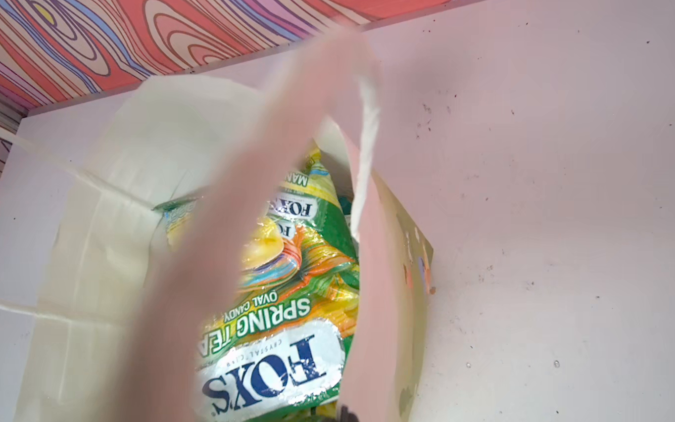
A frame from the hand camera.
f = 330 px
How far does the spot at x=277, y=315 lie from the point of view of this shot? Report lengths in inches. I'd say 7 in.
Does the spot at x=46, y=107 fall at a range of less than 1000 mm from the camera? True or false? true
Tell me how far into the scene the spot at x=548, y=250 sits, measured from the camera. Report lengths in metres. 0.34 m or so.
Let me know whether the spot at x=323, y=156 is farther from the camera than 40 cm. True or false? false
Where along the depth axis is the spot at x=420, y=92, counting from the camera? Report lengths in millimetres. Somewhere near 465 mm.
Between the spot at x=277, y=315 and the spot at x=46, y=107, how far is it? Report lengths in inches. My estimate is 33 in.
